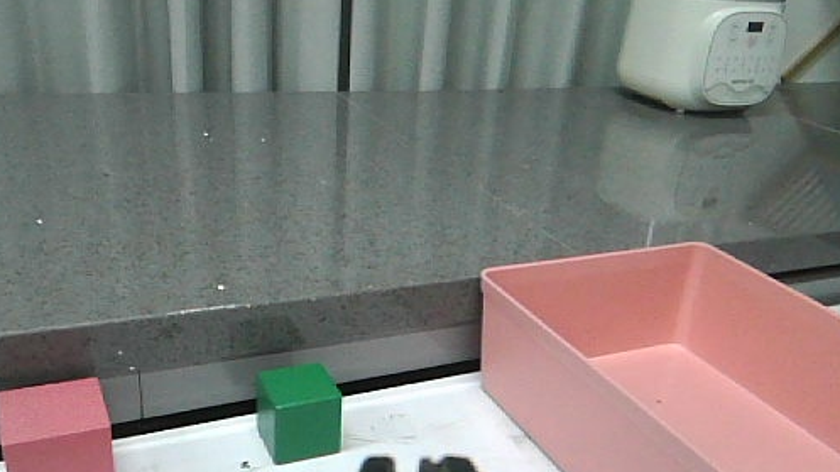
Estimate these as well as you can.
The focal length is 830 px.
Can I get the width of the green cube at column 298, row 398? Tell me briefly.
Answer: Looks like 6.1 cm.
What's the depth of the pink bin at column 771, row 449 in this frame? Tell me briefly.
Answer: It's roughly 64.4 cm from the lens.
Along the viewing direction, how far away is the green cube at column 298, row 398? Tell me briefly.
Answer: 56.7 cm.
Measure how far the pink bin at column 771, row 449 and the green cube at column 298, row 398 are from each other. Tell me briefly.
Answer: It's about 36.5 cm.
